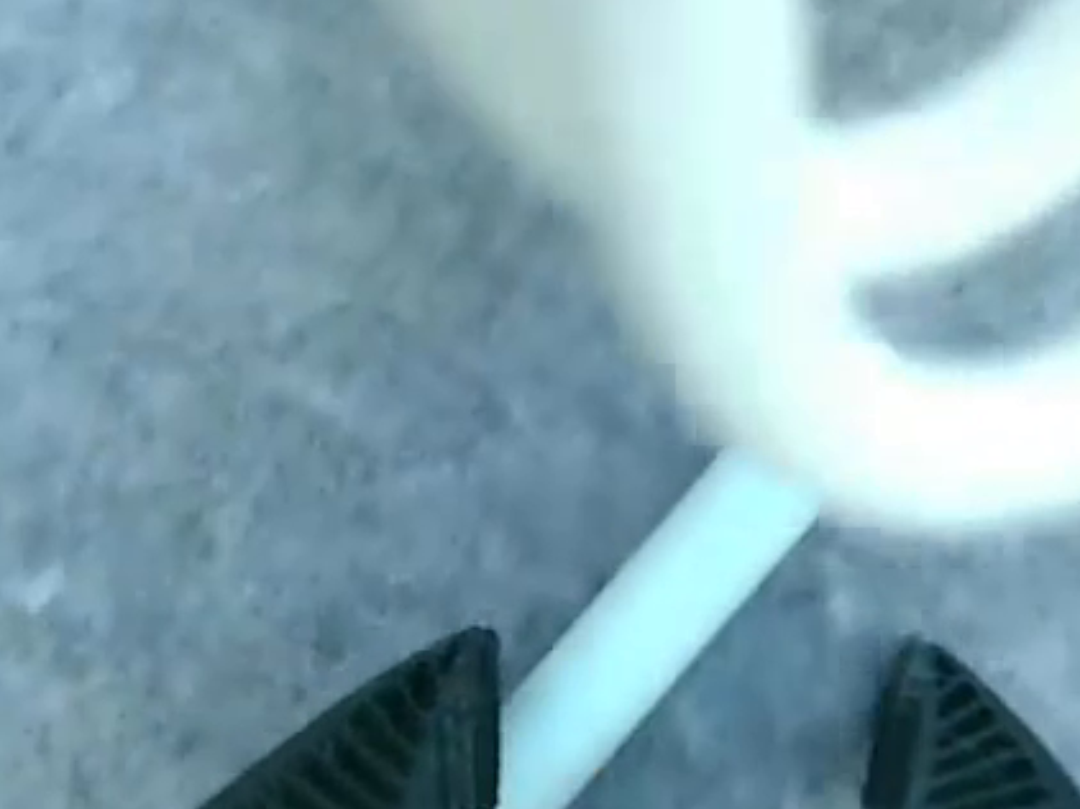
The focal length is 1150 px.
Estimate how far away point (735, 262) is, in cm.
13.2
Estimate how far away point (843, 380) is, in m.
0.127
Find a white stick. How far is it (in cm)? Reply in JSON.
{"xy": [743, 515], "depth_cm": 12.0}
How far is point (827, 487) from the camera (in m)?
0.126
